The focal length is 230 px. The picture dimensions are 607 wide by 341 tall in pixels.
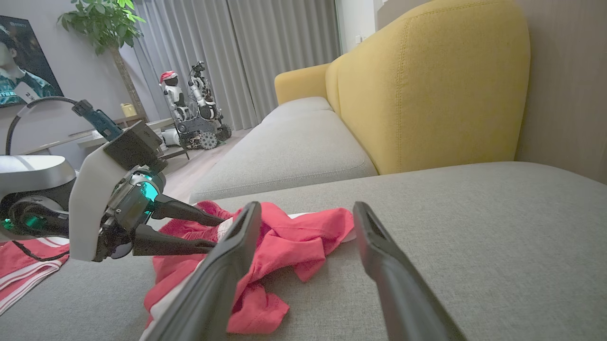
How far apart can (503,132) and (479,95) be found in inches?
4.45

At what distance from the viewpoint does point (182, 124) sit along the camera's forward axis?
9.917 feet

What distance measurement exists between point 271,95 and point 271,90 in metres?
0.08

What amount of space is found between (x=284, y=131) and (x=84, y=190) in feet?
2.89

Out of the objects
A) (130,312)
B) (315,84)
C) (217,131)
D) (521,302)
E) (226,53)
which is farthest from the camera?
(226,53)

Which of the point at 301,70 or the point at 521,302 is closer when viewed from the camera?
the point at 521,302

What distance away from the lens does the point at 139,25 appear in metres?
2.92

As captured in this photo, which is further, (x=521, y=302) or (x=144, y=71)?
(x=144, y=71)

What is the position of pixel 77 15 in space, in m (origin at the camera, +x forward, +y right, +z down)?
(2.384, -2.493, -1.930)

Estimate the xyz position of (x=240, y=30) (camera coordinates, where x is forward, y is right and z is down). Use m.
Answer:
(3.257, -0.893, -2.272)

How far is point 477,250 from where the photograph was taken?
236mm

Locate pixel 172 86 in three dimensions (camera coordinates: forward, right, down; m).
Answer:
(3.342, -1.896, -1.502)

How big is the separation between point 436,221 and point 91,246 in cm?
36.0

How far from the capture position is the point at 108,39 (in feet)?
8.93

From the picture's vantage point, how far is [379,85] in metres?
0.57

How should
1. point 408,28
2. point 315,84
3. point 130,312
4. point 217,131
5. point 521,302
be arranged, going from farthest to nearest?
point 217,131
point 315,84
point 408,28
point 130,312
point 521,302

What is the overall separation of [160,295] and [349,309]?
0.514ft

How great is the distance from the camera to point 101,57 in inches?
110.69

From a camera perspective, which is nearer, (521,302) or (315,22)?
(521,302)

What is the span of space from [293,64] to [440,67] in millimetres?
3386

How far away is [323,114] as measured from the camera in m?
1.38

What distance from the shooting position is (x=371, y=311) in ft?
0.66

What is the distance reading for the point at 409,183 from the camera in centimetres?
39.5
